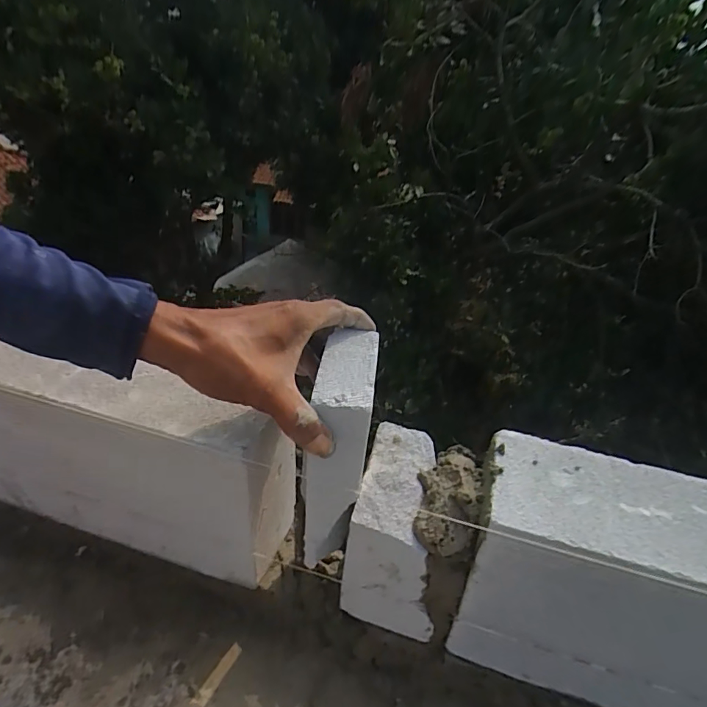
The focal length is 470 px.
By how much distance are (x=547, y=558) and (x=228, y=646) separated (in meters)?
0.33

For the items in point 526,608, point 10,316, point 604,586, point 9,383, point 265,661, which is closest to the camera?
point 10,316

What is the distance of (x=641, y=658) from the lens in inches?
13.89

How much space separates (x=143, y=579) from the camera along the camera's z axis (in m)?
0.50

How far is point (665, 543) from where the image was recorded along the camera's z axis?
32.0 centimetres

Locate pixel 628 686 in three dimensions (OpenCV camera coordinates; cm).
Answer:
(21.9, 26.5, 37.3)

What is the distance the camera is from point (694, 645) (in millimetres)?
330

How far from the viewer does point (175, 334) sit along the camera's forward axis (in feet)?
0.96

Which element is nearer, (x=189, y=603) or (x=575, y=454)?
(x=575, y=454)

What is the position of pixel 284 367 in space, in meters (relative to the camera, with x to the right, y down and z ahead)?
(-0.046, 0.009, 0.311)

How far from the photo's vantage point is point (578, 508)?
1.112ft

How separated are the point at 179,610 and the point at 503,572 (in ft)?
1.11

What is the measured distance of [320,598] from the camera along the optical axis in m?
0.46

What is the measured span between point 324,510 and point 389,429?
0.10m

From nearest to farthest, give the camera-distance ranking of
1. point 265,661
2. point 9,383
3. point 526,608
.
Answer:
1. point 526,608
2. point 9,383
3. point 265,661

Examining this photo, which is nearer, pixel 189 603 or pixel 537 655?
pixel 537 655

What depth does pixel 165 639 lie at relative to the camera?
465 mm

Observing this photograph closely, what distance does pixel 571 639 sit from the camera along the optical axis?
366 millimetres

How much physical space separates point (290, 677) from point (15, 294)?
404 millimetres

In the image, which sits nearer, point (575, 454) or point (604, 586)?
point (604, 586)

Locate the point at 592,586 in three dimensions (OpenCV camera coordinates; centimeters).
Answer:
(16.8, 16.4, 33.0)

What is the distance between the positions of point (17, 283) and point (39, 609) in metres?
0.39

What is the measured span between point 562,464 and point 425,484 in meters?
0.11
